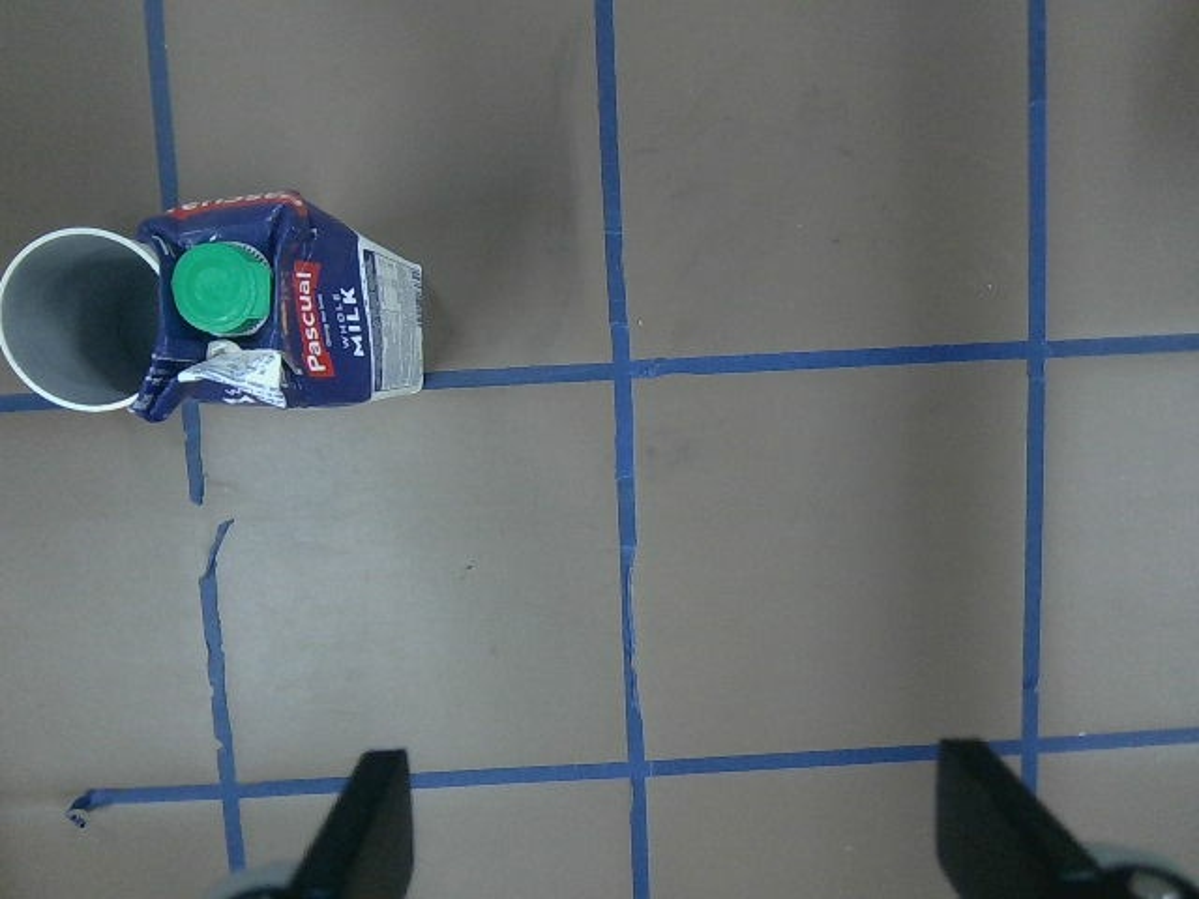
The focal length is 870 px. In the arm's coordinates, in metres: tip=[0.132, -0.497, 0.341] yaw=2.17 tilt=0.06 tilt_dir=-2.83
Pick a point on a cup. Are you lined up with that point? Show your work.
Cup: at (75, 319)
Going straight down, the gripper lands at: (617, 516)
Offset right in the picture ≈ -0.276 m
Offset up in the picture ≈ 0.113 m
Picture right, in the arm's axes = (cos(yaw), sin(yaw)) = (cos(2.17), sin(2.17)) = (-0.564, 0.826)
Picture up, in the arm's axes = (-sin(yaw), cos(yaw)) = (-0.826, -0.564)
Move = offset right × picture right + offset up × picture up = -0.276 × (-0.564, 0.826) + 0.113 × (-0.826, -0.564) = (0.062, -0.292) m
New position = tip + move = (0.132, -0.497) + (0.062, -0.292) = (0.194, -0.789) m
Distance to move = √(0.062² + (-0.292)²) = 0.299 m
Lined up (within 0.02 m)? 0.299 ≥ 0.02, so no
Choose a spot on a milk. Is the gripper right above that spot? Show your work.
Milk: at (283, 319)
Going straight down, the gripper lands at: (617, 516)
Offset right in the picture ≈ -0.119 m
Offset up in the picture ≈ 0.097 m
Picture right, in the arm's axes = (cos(yaw), sin(yaw)) = (cos(2.17), sin(2.17)) = (-0.564, 0.826)
Picture up, in the arm's axes = (-sin(yaw), cos(yaw)) = (-0.826, -0.564)
Move = offset right × picture right + offset up × picture up = -0.119 × (-0.564, 0.826) + 0.097 × (-0.826, -0.564) = (-0.013, -0.153) m
New position = tip + move = (0.132, -0.497) + (-0.013, -0.153) = (0.119, -0.650) m
Distance to move = √((-0.013)² + (-0.153)²) = 0.154 m
Lined up (within 0.02 m)? 0.154 ≥ 0.02, so no
